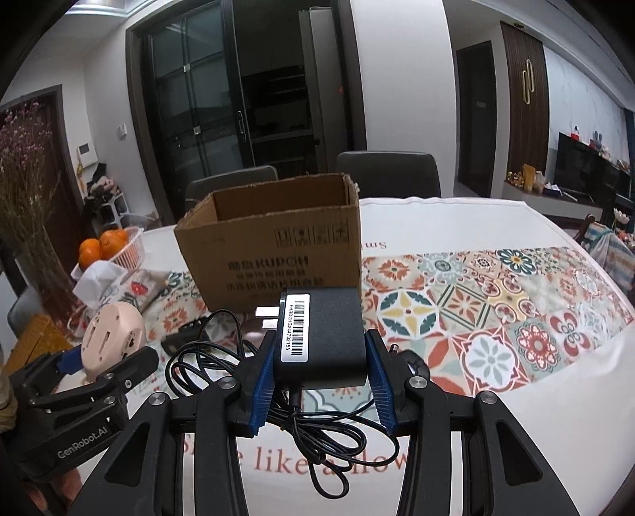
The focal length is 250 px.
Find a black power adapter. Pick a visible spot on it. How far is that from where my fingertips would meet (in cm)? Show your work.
Where the fingertips would meet: pixel (323, 340), depth ≈ 12.9 cm
Black power adapter: pixel (320, 348), depth ≈ 10.0 cm
Ahead = object depth - fingertip depth = 10.0 - 12.9 = -2.9 cm
Right of the fingertips ≈ -0.1 cm
Down from the fingertips ≈ -0.5 cm
Straight-line distance = √(ahead² + right² + down²) = √((-2.9)² + (-0.1)² + (-0.5)²) = 2.9 cm
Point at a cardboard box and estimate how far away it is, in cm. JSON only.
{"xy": [250, 242], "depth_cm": 26.9}
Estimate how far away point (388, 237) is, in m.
0.49
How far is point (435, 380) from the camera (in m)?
0.23
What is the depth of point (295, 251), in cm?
27.7
